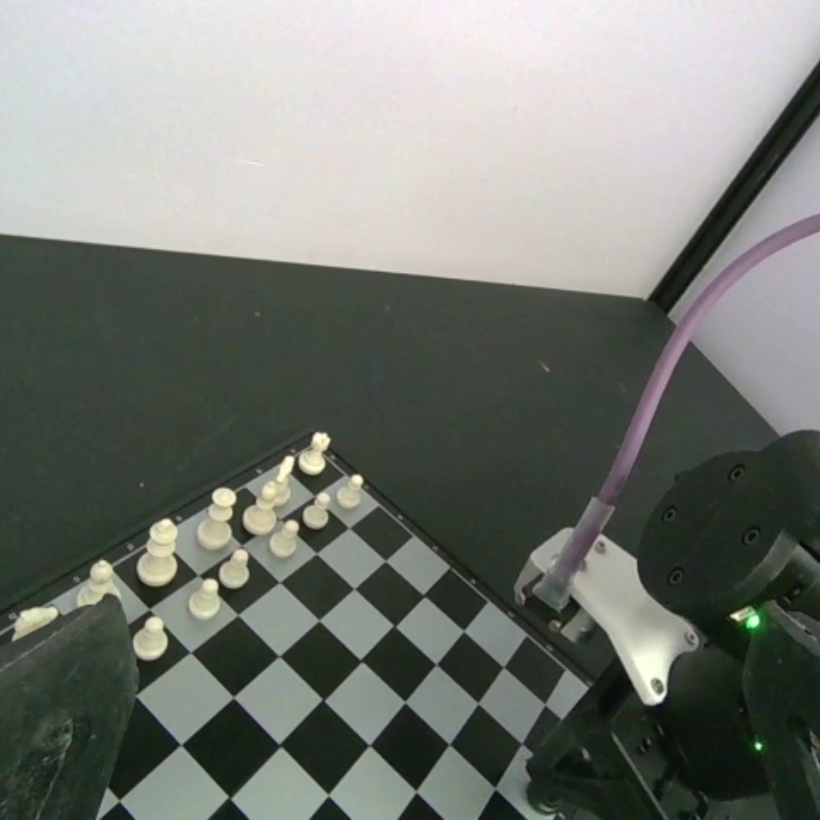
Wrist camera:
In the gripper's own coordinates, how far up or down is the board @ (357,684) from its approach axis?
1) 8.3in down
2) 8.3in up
1
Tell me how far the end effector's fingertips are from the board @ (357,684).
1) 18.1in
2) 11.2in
2
